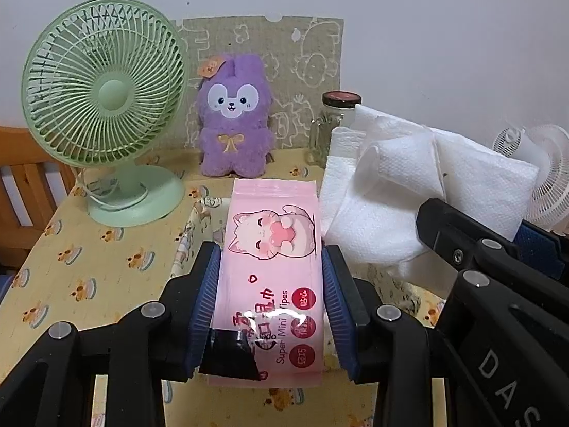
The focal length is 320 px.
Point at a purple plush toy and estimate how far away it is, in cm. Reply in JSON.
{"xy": [234, 100], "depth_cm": 54.9}
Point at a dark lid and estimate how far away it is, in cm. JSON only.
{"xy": [337, 98], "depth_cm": 55.0}
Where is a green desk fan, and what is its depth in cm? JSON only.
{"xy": [105, 72], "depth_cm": 31.7}
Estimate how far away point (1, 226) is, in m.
0.67
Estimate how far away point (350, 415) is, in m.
0.21
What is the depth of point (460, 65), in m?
0.64
